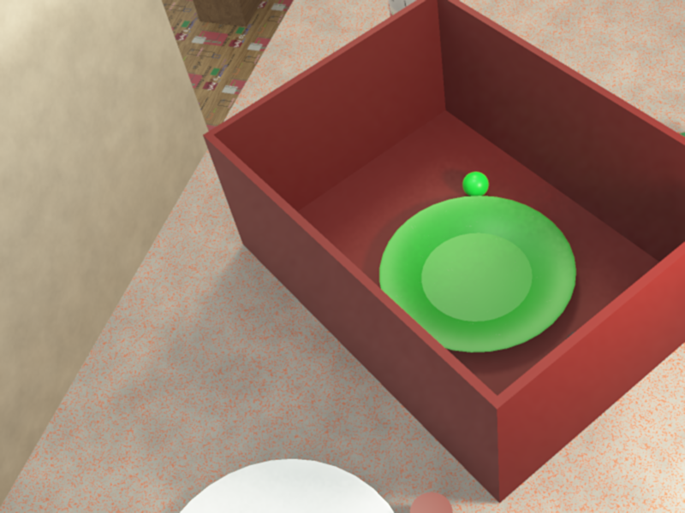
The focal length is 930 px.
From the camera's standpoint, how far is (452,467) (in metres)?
0.83

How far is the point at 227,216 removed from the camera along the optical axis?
41.35 inches

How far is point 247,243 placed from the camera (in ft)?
3.28

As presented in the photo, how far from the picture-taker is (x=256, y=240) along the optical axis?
0.96m

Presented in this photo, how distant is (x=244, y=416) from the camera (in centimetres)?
88.9

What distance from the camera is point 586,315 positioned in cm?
90.0

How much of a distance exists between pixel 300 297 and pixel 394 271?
0.327 feet

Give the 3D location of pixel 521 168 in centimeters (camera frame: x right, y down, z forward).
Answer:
(19.7, -9.7, 102.7)

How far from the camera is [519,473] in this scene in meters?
0.79

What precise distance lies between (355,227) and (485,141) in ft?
0.61

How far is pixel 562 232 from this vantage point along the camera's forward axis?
3.168 feet

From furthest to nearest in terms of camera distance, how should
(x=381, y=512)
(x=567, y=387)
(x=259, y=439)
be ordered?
(x=259, y=439) → (x=381, y=512) → (x=567, y=387)

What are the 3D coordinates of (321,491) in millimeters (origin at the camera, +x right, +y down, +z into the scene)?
(-19, 207, 819)

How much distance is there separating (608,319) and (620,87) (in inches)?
18.50

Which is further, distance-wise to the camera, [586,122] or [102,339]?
[102,339]

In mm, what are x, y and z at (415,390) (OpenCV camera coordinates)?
(64, 116, 807)

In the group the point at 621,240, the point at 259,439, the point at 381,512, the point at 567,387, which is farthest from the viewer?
the point at 621,240

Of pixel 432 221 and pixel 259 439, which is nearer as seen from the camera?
pixel 259 439

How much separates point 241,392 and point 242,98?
424 mm

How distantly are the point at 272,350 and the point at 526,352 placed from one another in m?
0.25

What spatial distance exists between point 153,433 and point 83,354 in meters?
0.68

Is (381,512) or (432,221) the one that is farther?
(432,221)

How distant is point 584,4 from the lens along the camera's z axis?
1.19 m
